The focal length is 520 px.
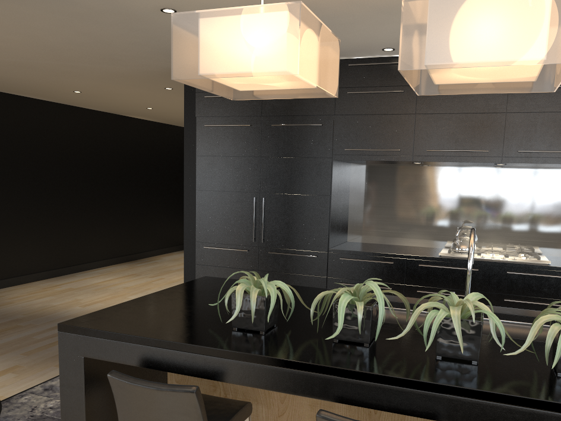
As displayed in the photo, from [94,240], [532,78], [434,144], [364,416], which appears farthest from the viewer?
[94,240]

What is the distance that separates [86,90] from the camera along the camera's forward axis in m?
7.10

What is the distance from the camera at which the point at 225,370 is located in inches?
70.7

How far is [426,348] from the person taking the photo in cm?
169

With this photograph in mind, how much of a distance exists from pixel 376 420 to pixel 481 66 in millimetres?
1467

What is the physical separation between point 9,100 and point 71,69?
2450 millimetres

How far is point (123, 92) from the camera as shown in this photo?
720 cm

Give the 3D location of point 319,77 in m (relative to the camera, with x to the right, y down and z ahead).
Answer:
(0.16, -0.54, 2.19)

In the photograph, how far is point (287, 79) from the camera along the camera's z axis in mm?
2226

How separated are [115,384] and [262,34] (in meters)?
1.39

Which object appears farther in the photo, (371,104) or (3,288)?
(3,288)

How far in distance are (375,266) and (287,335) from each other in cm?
286

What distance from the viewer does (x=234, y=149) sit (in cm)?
518

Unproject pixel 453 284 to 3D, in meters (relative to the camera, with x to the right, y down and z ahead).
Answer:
(1.50, 0.64, 4.48)

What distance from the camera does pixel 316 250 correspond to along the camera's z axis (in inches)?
194

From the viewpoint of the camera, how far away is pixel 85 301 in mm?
6802

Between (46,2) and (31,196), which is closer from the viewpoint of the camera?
(46,2)

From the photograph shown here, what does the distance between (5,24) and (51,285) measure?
466cm

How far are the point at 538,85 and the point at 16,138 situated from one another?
735 cm

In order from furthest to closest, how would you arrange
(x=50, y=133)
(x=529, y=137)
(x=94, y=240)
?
(x=94, y=240)
(x=50, y=133)
(x=529, y=137)

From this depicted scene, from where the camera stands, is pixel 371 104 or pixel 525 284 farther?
pixel 371 104

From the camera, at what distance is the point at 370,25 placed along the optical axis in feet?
12.3

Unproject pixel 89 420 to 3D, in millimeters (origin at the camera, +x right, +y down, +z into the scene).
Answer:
(-772, 846, 2060)
